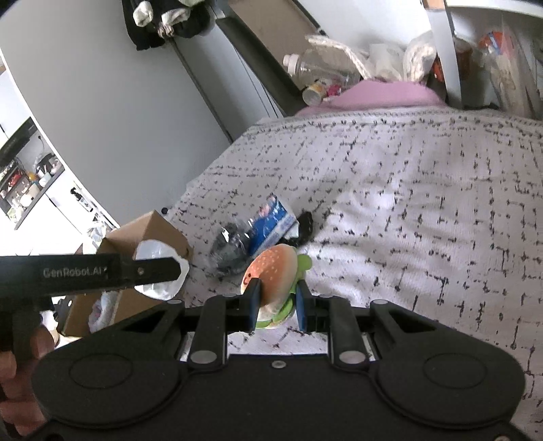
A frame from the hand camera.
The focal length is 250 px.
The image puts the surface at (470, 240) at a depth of 0.183 m.
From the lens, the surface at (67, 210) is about 1.734 m away.
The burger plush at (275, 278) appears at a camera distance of 0.135 m.
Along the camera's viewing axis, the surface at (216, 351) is 0.058 m out.
